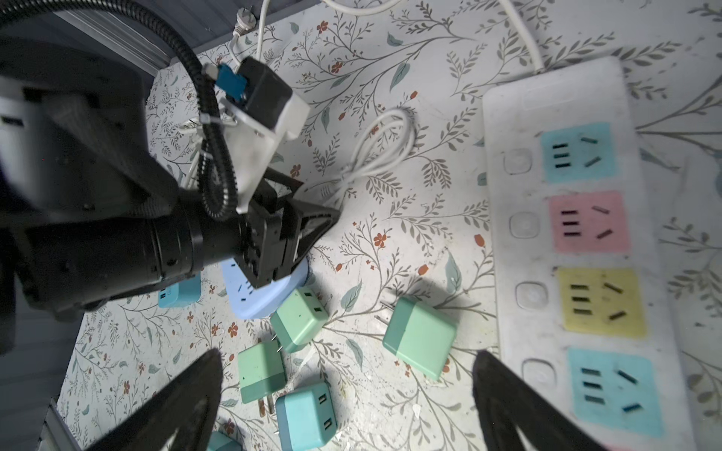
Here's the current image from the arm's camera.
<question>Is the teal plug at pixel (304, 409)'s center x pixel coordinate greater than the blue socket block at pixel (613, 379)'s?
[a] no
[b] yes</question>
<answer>[a]</answer>
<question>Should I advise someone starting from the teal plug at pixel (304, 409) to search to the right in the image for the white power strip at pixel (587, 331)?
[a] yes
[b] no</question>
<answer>[a]</answer>
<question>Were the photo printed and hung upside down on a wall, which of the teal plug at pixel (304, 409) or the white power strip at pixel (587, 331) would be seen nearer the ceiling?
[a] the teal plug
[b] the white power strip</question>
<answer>[a]</answer>
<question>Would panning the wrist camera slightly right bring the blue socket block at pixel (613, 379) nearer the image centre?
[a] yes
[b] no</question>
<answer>[a]</answer>
